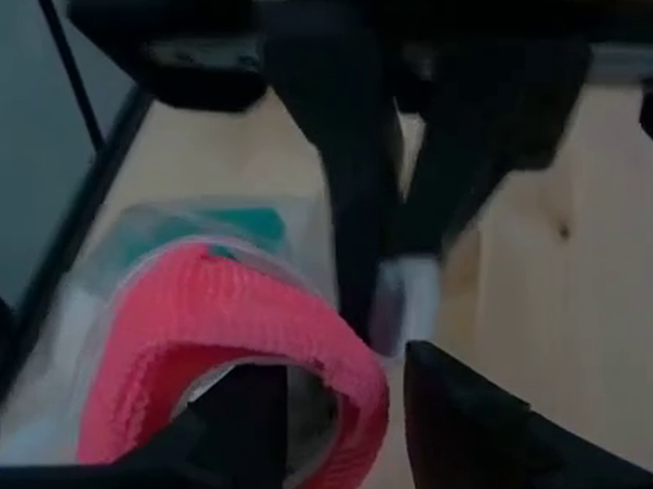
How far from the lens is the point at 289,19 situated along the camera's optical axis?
133 mm

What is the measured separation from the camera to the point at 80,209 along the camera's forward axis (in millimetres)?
309

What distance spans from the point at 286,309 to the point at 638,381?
0.20m

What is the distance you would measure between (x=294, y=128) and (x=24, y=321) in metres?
0.18

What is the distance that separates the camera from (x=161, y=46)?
0.512 ft

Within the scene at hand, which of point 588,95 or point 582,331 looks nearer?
point 582,331

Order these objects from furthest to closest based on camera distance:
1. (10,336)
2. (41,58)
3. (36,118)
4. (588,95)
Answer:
1. (41,58)
2. (36,118)
3. (588,95)
4. (10,336)

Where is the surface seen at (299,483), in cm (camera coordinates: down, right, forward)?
(4.3, -0.5, 9.6)

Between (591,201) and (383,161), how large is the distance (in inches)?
7.60

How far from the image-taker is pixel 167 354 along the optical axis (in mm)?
89

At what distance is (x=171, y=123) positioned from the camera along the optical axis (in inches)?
13.52

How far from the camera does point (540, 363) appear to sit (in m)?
0.24

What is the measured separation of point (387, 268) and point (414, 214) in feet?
0.04

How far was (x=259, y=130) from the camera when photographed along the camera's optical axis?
332mm

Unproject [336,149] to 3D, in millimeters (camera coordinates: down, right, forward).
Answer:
(-22, 2, 130)

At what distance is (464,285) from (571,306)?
4.6 centimetres

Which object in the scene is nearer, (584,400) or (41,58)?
(584,400)

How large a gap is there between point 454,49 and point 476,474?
0.294 feet

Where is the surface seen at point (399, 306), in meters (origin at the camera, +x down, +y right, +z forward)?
(0.014, 0.016, 0.125)

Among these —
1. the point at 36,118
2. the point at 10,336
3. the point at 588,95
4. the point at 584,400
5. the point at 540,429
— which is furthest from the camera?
the point at 36,118

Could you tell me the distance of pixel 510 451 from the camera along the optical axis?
0.06m

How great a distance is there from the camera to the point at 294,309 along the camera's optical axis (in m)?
0.09

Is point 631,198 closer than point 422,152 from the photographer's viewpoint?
No
